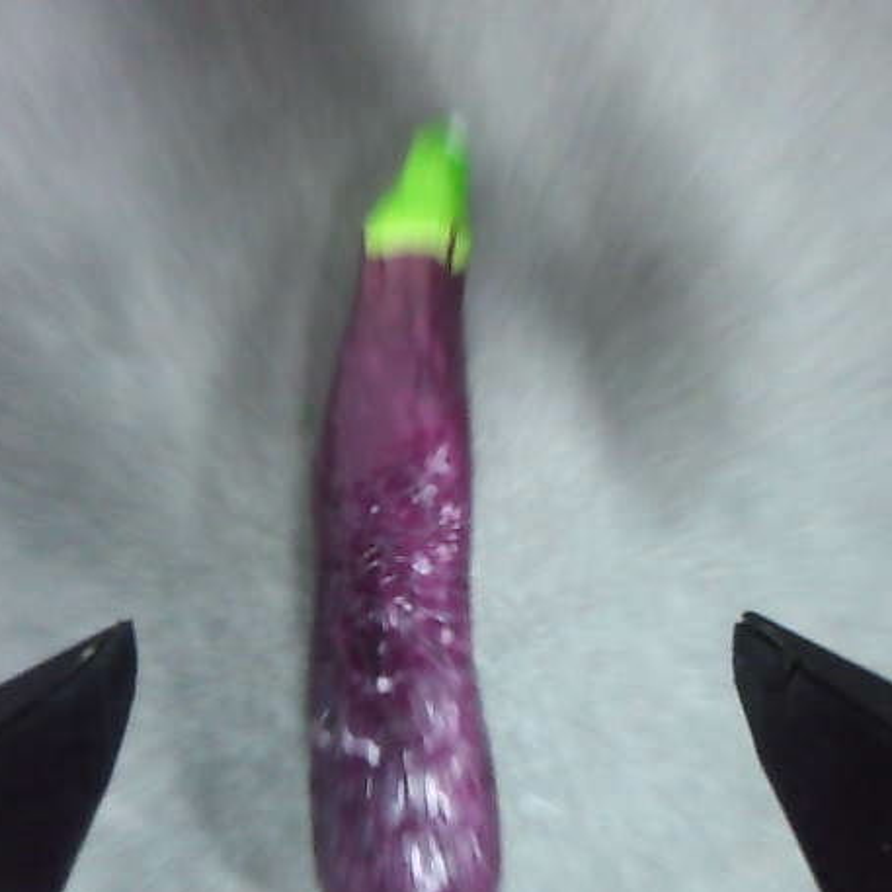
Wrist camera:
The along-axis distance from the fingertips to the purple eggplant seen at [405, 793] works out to 0.5 in.
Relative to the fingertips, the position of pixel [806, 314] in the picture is higher.
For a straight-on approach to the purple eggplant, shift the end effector 0.2 in to the left and 1.5 in down.
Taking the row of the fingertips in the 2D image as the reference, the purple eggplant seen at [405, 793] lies below it.
